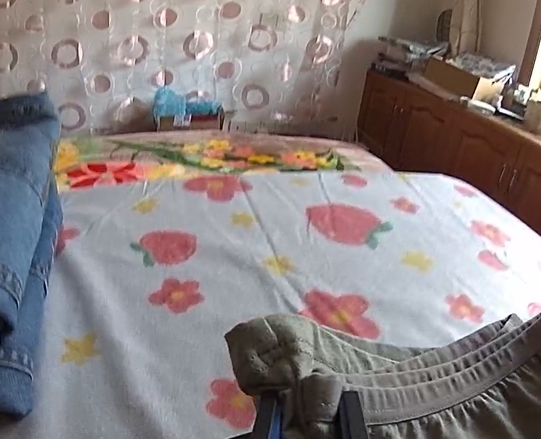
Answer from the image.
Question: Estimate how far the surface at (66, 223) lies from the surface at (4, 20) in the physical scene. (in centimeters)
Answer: 172.6

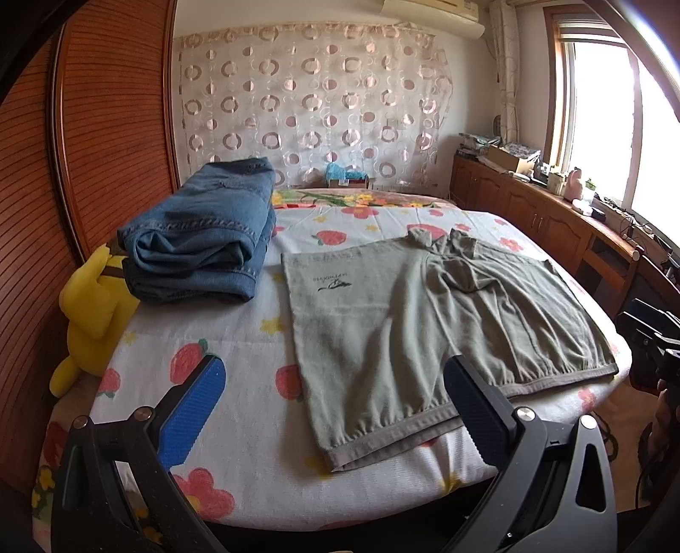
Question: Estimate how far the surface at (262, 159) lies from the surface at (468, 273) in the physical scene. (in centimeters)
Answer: 33.6

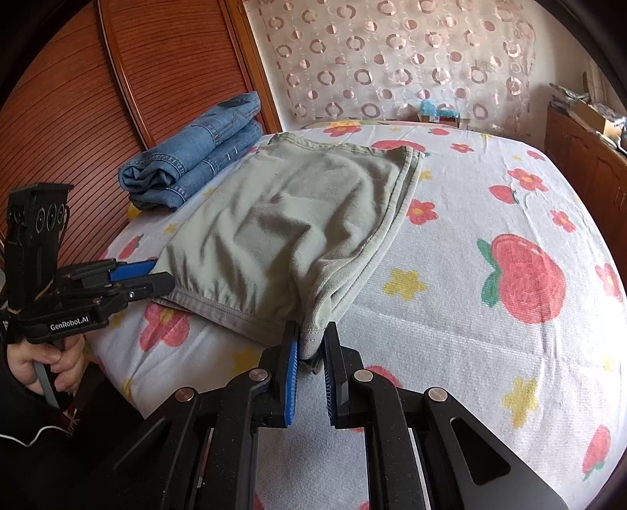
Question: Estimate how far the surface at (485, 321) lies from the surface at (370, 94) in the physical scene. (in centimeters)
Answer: 201.6

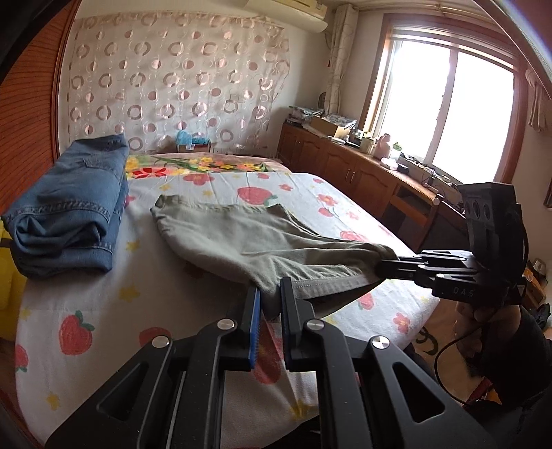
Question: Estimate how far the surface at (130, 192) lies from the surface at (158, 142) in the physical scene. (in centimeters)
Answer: 162.3

